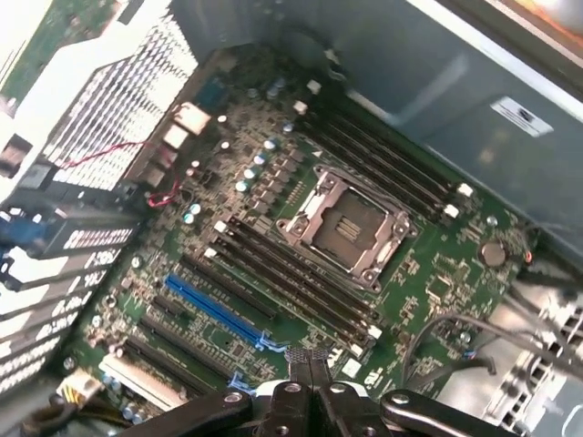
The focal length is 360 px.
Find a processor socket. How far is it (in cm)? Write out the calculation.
Pixel: (357, 232)
Endpoints: (305, 202), (393, 254)
Span in the image = sqrt((393 - 305)^2 + (254 - 202)^2) = 102 px
True span ≈ 8.5 cm
Distance = focal length * true span / span in the image = 360 * 8.5 / 102 = 30.0 cm
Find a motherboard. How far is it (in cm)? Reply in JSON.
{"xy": [312, 231], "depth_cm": 29.3}
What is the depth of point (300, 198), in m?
0.302
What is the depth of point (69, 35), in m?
0.265
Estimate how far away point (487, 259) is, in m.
0.300
